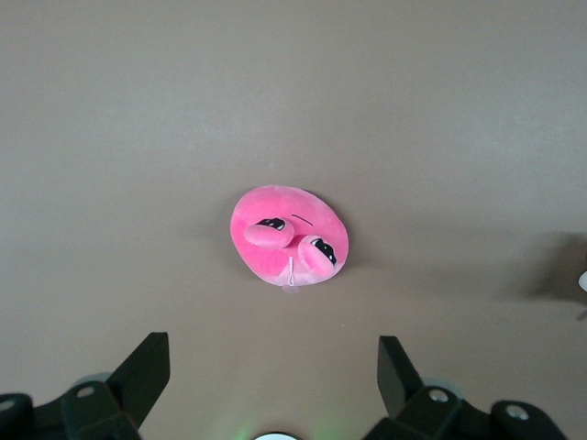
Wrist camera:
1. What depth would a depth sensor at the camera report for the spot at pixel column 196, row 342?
approx. 26.0 in
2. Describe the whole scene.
A round pink plush toy with a cartoon face lies on a plain greyish-beige surface. Two black gripper fingers reach in from the bottom corners, with a bright white spot between them at the bottom edge. Part of a white object and a dark shadow show at the right edge.
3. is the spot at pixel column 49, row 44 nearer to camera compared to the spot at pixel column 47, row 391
yes
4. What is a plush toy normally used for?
Playing with or cuddling
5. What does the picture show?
It shows a soft pink toy with a face on a plain surface, in front of a black robot gripper.
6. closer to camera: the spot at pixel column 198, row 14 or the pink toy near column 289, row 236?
the pink toy near column 289, row 236
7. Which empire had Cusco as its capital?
The Inca Empire
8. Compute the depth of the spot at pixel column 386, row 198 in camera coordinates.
approx. 23.1 in
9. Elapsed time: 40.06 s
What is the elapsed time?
The elapsed time is 40.06 s.
